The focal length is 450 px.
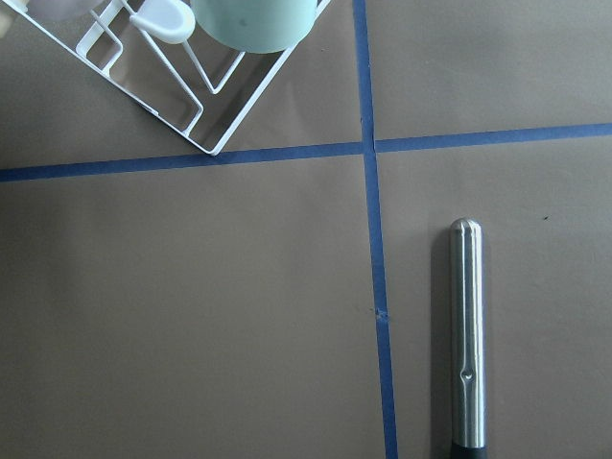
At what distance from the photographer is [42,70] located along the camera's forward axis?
34.9 centimetres

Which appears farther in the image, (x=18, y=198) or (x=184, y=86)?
(x=18, y=198)

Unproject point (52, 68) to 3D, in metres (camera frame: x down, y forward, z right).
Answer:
(-0.126, 0.349, -0.198)

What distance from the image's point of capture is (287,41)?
256 mm

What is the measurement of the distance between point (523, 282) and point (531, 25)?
20.3 centimetres

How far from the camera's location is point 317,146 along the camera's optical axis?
1.153ft

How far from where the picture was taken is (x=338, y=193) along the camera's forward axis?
352mm

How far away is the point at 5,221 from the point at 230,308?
0.624ft

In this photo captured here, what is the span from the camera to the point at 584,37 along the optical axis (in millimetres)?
351

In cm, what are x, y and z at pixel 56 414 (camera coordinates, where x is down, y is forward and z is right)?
(14.7, 35.3, -19.9)

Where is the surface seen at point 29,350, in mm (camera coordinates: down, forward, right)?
(96, 352, -219)

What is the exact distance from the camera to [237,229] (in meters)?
0.35

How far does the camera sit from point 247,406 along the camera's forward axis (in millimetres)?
354

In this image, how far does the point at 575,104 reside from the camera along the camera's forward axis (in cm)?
35.2

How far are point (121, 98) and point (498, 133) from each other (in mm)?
297

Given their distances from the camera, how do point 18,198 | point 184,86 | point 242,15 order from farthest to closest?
1. point 18,198
2. point 184,86
3. point 242,15

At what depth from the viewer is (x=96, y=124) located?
0.35m

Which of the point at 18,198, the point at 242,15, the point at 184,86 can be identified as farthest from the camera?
the point at 18,198

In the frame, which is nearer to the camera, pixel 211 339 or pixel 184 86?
pixel 184 86

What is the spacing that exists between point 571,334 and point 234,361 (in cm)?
26.9

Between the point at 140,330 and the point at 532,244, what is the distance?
318 mm

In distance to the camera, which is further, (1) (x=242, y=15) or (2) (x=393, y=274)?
(2) (x=393, y=274)

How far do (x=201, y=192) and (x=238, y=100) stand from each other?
77 millimetres
